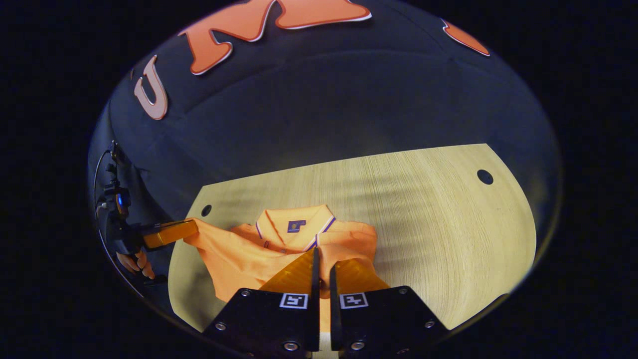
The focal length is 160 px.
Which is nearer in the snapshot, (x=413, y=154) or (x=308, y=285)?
(x=308, y=285)

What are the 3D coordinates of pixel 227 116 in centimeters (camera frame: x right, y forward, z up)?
(-20.8, 28.6, 17.1)

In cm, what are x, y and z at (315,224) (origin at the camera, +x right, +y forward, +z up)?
(-0.7, 28.0, -8.3)

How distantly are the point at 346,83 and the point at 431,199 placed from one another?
0.29 m

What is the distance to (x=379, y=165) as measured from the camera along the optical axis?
1.174 ft

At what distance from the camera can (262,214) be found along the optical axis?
1.061ft

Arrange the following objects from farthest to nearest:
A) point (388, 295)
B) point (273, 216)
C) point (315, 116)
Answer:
point (273, 216), point (315, 116), point (388, 295)

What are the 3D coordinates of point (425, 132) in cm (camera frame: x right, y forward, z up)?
(24.7, 29.6, 13.7)

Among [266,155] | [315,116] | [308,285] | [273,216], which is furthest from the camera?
[266,155]

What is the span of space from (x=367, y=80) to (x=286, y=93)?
0.487ft

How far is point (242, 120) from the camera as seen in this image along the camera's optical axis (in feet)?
0.98

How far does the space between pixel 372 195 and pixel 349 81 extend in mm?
249

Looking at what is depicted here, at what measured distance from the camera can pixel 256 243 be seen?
0.28 metres

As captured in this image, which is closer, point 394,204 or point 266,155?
point 394,204

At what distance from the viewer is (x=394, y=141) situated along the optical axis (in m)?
0.34

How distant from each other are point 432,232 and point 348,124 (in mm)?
284

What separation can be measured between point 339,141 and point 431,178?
229 millimetres

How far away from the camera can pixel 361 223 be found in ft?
0.85

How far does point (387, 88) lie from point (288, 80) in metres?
0.18

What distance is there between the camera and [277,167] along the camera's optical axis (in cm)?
43.8

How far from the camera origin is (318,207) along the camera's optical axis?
0.31 metres

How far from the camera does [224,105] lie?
25.9cm
